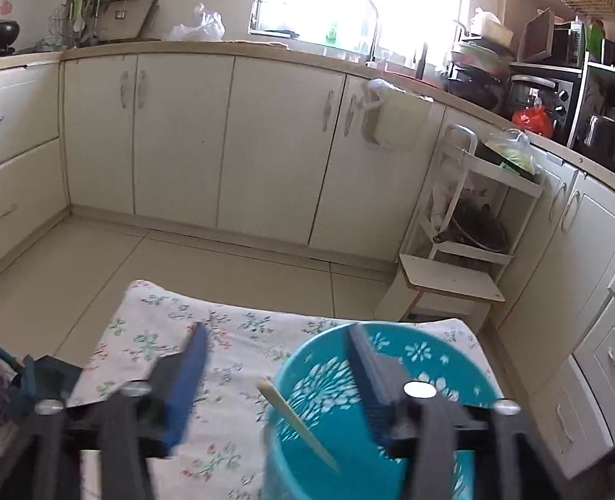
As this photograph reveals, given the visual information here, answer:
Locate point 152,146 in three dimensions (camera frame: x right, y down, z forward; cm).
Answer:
(-57.9, -39.7, 102.2)

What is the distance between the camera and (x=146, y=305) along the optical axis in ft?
1.12

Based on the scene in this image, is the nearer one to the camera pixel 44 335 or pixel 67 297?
pixel 44 335

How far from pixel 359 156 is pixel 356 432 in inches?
38.13

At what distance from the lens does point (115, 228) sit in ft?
3.88

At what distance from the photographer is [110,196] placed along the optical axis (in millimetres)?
1130

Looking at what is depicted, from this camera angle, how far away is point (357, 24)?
4.097 feet

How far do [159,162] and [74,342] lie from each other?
72.5cm

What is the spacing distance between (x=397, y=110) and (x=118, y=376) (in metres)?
0.93

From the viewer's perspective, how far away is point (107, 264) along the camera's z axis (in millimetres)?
994

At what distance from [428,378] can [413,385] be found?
0.13 m

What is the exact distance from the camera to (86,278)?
907mm

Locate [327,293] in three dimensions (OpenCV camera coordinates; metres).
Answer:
(0.077, 0.163, 1.158)

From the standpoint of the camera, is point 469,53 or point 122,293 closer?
point 122,293

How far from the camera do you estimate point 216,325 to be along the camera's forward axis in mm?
349

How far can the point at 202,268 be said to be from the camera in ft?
3.65

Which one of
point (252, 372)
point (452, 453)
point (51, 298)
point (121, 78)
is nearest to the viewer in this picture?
point (452, 453)
